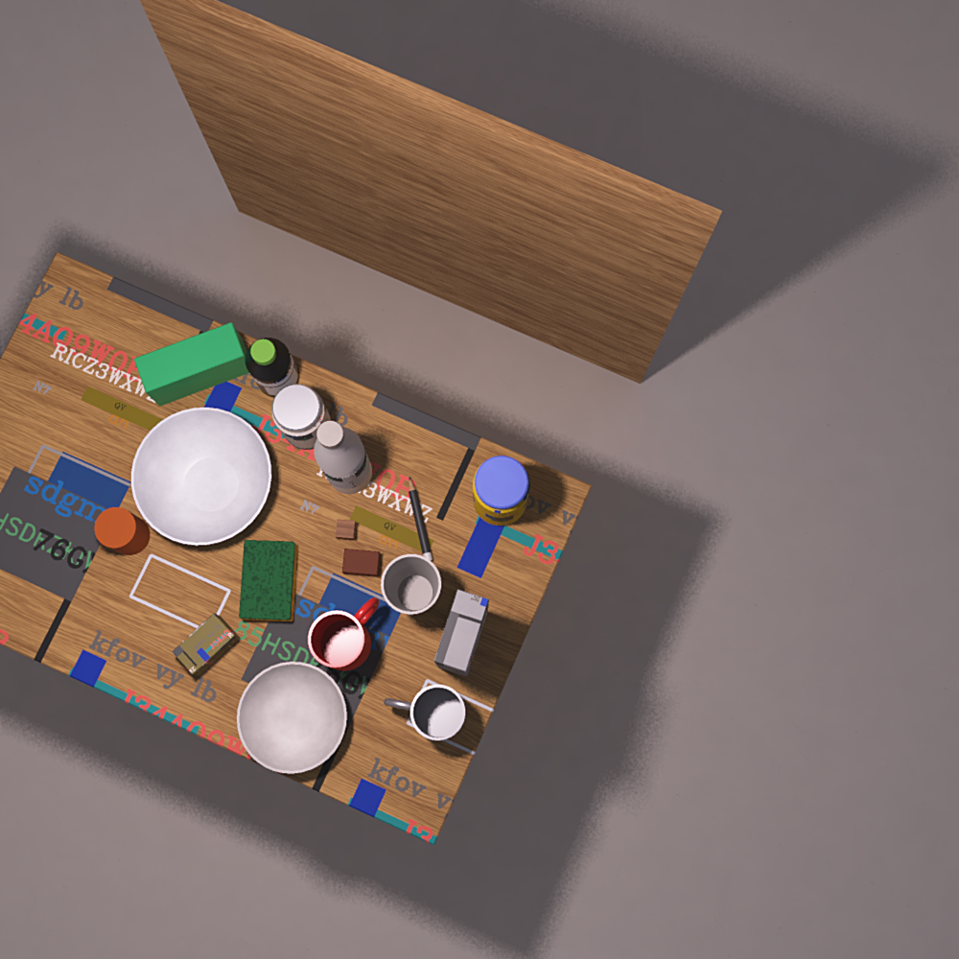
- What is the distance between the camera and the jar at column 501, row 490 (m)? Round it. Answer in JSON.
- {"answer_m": 1.6}
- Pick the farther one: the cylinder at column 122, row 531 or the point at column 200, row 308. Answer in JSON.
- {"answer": "point at column 200, row 308"}
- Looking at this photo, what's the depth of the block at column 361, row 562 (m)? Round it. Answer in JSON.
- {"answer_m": 1.7}
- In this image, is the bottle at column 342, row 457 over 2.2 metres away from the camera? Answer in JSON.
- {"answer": false}
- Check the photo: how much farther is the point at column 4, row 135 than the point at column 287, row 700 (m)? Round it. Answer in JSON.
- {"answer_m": 0.8}
